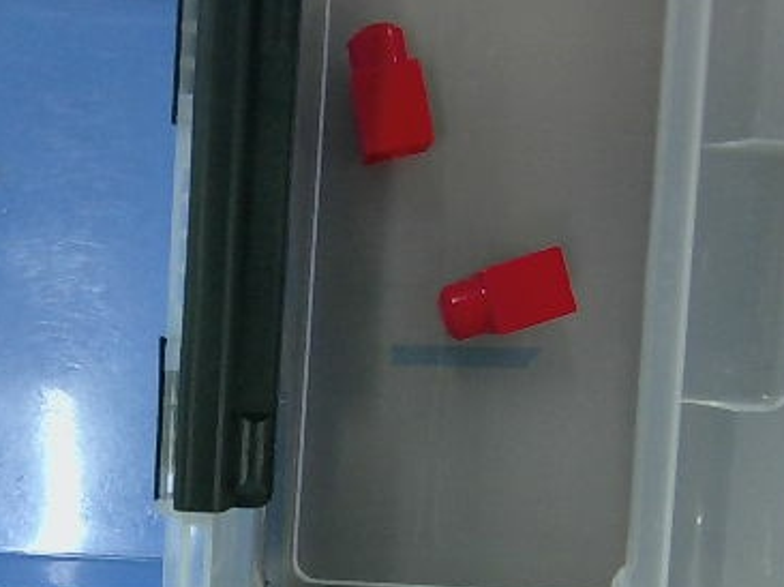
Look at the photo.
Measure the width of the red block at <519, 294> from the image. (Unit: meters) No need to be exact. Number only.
0.03
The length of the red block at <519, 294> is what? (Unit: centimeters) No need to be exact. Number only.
6
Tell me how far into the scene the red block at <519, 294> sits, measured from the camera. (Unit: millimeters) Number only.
449
